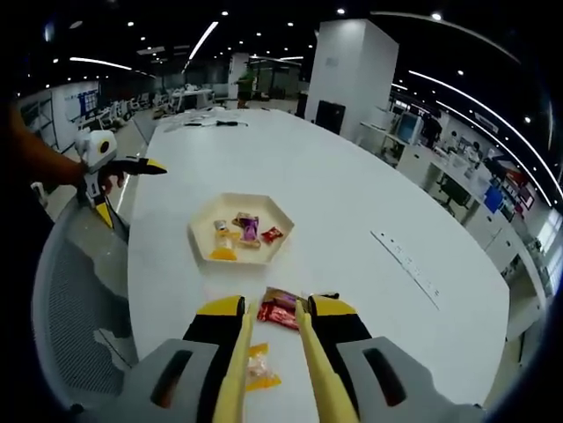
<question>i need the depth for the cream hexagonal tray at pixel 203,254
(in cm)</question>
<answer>That's 30.9 centimetres.</answer>
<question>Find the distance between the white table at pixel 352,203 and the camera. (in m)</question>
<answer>Its depth is about 0.546 metres.</answer>
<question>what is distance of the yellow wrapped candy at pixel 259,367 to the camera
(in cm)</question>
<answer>Its depth is about 18.6 centimetres.</answer>
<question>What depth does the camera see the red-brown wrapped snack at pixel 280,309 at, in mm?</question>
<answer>266 millimetres, roughly.</answer>
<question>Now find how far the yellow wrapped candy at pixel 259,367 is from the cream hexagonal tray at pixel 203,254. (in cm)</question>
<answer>About 21.2 centimetres, straight-line.</answer>
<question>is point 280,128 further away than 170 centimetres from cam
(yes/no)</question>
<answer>No.</answer>
